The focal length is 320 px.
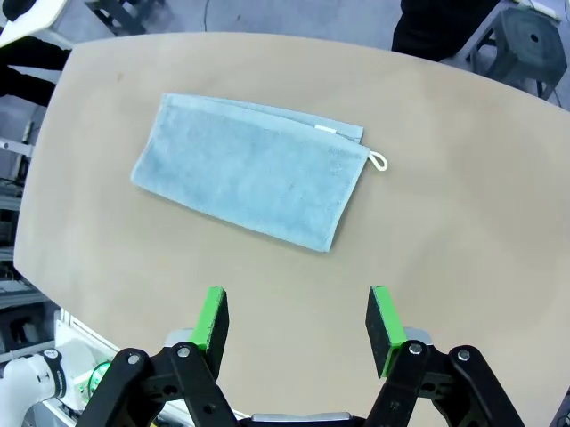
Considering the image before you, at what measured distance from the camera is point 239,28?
151.1 cm

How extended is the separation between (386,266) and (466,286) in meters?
0.12

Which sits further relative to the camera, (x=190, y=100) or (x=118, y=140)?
(x=118, y=140)

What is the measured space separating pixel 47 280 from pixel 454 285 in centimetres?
77.5

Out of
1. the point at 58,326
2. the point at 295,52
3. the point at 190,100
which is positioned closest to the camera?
the point at 295,52

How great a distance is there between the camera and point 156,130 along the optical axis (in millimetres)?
512

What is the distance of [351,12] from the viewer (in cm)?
136.5

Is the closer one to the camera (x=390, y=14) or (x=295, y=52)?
(x=295, y=52)

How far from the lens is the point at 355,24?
1357 millimetres

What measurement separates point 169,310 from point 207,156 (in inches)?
9.90

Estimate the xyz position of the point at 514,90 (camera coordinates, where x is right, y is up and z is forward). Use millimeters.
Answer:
(347, 200, 377)

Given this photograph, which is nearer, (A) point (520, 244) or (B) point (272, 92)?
(A) point (520, 244)

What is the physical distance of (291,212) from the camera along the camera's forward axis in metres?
0.44

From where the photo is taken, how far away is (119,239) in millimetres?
518

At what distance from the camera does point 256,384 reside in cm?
44.1

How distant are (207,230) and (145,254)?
0.12 metres

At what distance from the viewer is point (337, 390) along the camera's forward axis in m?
0.41

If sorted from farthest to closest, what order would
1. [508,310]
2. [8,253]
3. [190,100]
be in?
[8,253] → [190,100] → [508,310]

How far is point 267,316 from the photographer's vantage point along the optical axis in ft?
1.46

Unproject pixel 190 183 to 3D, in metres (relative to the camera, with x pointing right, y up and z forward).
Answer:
(-0.150, 0.058, 0.485)

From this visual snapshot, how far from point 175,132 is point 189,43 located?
18.2 centimetres

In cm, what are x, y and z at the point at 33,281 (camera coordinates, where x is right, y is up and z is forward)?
(-59.6, -14.2, 58.6)

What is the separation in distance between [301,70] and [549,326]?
53.9 cm
